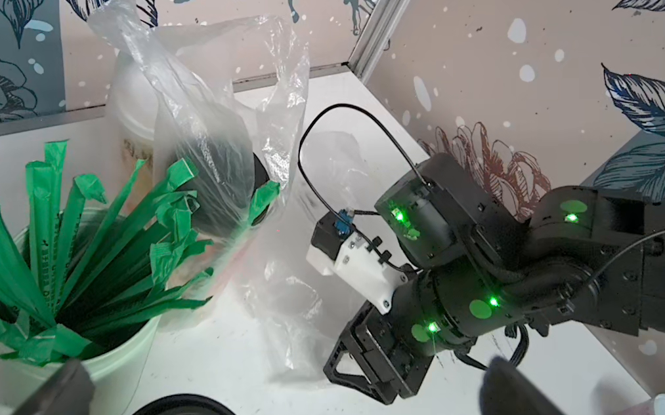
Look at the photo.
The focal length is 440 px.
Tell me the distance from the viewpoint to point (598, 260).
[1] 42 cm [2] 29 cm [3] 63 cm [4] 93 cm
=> [2] 29 cm
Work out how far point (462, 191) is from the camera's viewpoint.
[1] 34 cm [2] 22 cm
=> [1] 34 cm
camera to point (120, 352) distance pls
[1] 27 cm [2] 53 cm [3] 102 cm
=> [1] 27 cm
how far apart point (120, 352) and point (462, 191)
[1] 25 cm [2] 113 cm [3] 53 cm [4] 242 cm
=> [1] 25 cm
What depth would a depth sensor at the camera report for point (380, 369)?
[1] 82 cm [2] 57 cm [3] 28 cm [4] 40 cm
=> [4] 40 cm
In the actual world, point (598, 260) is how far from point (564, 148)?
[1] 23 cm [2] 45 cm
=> [2] 45 cm
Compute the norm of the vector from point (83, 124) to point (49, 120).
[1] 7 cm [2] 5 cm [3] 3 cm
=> [2] 5 cm
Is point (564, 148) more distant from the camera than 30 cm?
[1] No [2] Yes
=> [2] Yes
